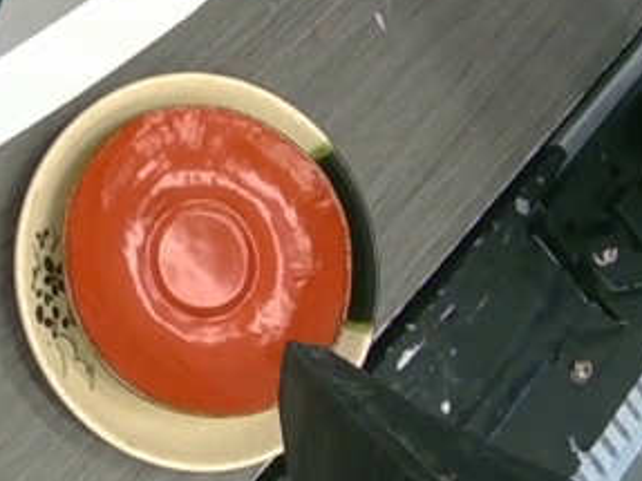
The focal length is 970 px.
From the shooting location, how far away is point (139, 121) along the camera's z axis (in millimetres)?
358

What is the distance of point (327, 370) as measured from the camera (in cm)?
12.9

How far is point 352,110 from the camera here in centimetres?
43.3

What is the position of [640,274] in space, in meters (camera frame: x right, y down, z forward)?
(0.143, 0.015, 0.496)

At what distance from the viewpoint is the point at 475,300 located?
1.499 ft

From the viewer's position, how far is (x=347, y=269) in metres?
0.395

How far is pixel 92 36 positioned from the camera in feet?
0.698

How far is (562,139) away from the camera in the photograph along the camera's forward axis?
1.631ft

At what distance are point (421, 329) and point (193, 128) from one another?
5.53 inches

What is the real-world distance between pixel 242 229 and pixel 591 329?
19.4cm

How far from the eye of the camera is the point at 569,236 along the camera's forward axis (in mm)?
479

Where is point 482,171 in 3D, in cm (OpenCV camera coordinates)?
(6.9, -3.2, 46.8)

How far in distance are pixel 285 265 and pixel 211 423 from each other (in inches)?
2.65

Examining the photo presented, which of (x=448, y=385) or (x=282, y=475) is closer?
(x=282, y=475)

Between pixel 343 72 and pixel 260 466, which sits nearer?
pixel 260 466

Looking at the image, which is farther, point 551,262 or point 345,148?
point 551,262

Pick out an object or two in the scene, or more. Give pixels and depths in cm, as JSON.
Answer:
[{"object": "cream plate", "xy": [115, 401], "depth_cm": 34.6}]

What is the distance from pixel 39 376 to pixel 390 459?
10.66 inches
